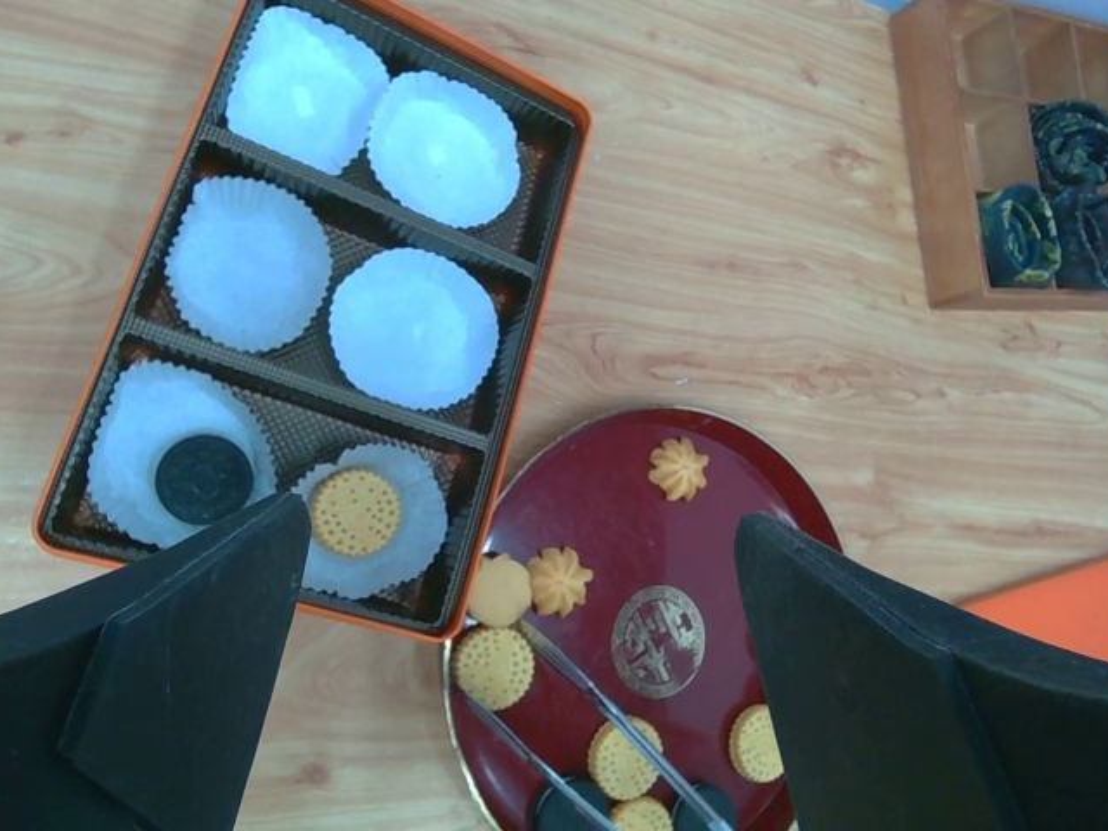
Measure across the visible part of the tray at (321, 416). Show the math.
True span ≈ 20.0 cm
Opposite edges: (139, 255), (529, 358)
Span in pixels = √((529 - 139)² + (358 - 255)²) = 403 px
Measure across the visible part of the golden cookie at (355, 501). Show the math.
True span ≈ 4.7 cm
Opposite edges: (355, 468), (355, 556)
Span in pixels = 556 - 468 = 88 px
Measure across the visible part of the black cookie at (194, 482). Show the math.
True span ≈ 4.6 cm
Opposite edges: (159, 500), (246, 457)
Span in pixels = √((246 - 159)² + (500 - 457)²) = 97 px
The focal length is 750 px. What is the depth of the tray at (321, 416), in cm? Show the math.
Distance from the camera = focal length × true span / span in pixels = 750 × 20.0 / 403 = 37.2 cm
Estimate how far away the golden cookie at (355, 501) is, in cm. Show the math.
Distance from the camera = focal length × true span / span in pixels = 750 × 4.7 / 88 = 40.1 cm
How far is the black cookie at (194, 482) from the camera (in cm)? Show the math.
Distance from the camera = focal length × true span / span in pixels = 750 × 4.6 / 97 = 35.6 cm
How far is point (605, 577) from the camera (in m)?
0.471
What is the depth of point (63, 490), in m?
0.330
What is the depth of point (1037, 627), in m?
0.625
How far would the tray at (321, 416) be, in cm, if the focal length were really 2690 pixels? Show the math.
Distance from the camera = focal length × true span / span in pixels = 2690 × 20.0 / 403 = 133.5 cm
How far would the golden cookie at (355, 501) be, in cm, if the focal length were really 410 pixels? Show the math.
Distance from the camera = focal length × true span / span in pixels = 410 × 4.7 / 88 = 21.9 cm
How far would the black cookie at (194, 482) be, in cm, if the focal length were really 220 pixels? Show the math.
Distance from the camera = focal length × true span / span in pixels = 220 × 4.6 / 97 = 10.4 cm
